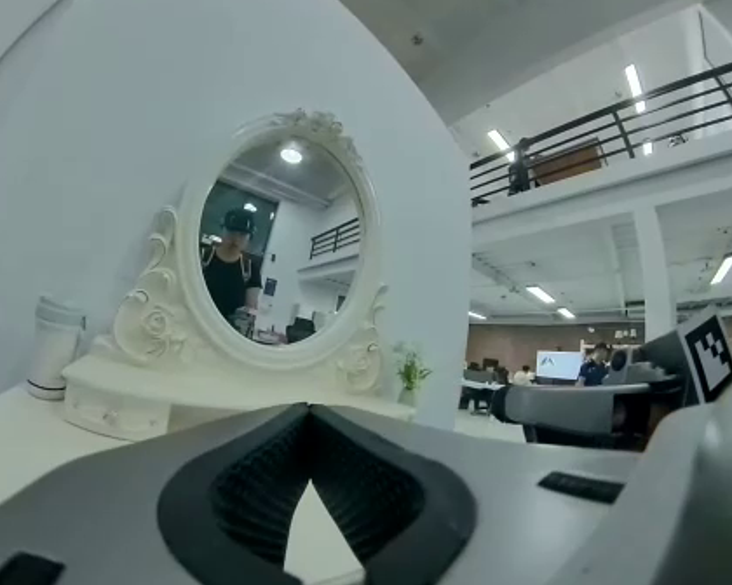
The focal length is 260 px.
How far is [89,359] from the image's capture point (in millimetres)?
312

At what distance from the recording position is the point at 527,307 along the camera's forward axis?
5.98 metres

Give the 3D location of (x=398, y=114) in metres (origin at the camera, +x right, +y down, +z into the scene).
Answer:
(0.167, -0.771, 1.010)

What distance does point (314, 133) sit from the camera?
2.158 feet

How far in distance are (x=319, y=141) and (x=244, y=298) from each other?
500 millimetres

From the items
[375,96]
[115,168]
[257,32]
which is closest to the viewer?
[115,168]

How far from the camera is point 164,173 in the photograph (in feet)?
1.50

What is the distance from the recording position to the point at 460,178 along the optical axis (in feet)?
4.33

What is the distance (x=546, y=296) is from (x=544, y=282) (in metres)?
0.31

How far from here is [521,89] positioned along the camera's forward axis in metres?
3.65

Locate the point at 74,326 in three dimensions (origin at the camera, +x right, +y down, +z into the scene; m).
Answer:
(-0.500, 0.076, 0.290)

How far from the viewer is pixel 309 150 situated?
69.2 centimetres

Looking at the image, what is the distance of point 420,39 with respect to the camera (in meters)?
3.27

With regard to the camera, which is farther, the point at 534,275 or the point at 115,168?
the point at 534,275

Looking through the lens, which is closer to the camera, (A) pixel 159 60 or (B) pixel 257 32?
(A) pixel 159 60

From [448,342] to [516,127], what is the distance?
5.63 metres

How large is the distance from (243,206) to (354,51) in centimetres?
93.6

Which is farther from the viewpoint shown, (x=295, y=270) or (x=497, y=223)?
(x=497, y=223)

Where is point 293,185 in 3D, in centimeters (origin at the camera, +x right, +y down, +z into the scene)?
(-19.5, -29.9, 67.1)

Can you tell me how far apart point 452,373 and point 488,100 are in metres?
4.60

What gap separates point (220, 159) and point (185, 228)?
0.627 feet

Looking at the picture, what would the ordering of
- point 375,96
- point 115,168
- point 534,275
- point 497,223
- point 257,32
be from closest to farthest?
1. point 115,168
2. point 257,32
3. point 375,96
4. point 497,223
5. point 534,275

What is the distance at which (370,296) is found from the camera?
75.1cm
